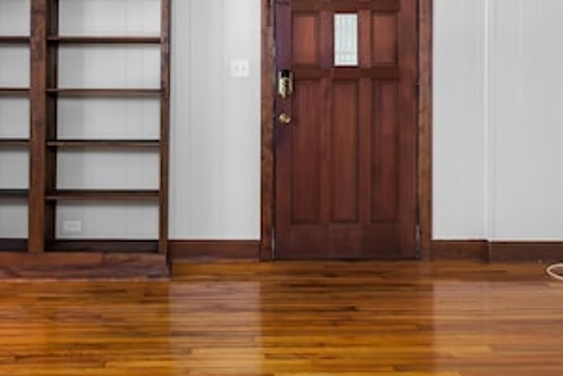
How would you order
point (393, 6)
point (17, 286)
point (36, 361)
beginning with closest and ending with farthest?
point (36, 361) → point (17, 286) → point (393, 6)

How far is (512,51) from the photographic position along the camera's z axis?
4.54 metres

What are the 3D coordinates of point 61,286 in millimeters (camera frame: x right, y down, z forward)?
(-1296, 571, 3822)

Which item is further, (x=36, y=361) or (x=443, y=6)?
(x=443, y=6)

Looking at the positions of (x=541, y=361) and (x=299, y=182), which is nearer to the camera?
(x=541, y=361)

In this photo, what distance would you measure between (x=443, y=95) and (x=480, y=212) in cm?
83

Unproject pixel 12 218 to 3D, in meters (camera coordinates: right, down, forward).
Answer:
(-1.81, 0.20, 4.28)

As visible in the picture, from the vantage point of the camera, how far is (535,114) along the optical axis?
4.62 metres

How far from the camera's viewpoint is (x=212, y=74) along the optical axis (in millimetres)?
4356

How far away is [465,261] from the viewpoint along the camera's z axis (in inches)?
184

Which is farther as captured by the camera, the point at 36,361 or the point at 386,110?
the point at 386,110

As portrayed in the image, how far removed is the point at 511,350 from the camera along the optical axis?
3057 mm

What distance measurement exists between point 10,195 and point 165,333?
150 centimetres

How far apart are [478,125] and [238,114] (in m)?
1.63

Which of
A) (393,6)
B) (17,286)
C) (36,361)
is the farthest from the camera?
(393,6)

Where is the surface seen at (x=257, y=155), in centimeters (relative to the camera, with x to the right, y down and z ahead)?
(-17, -23, 446)

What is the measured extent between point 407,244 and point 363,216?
1.15 feet

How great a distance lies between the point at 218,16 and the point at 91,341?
7.61 ft

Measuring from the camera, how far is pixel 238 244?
14.8ft

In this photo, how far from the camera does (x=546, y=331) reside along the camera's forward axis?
10.9ft

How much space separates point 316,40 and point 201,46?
2.56 ft

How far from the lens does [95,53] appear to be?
13.8 feet

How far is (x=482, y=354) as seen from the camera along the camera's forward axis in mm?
3002
